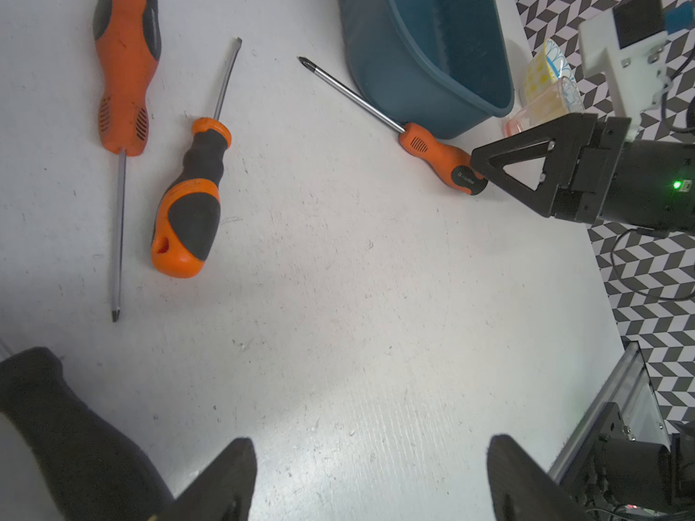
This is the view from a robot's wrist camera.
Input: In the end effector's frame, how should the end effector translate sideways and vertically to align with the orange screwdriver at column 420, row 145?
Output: right by 6.4 centimetres / up by 4.4 centimetres
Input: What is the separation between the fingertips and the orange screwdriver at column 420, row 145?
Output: about 24.5 centimetres
